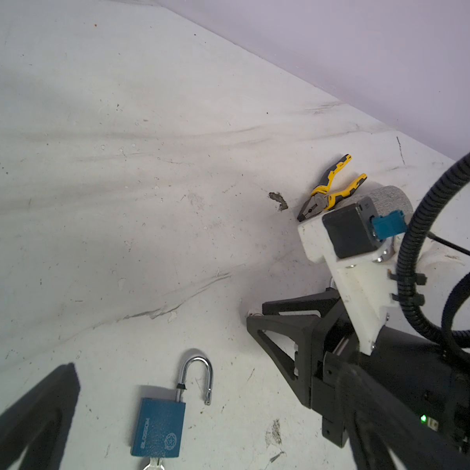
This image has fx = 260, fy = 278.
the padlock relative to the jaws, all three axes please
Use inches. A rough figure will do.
Left by 1 inch, down by 5 inches, forward by 3 inches
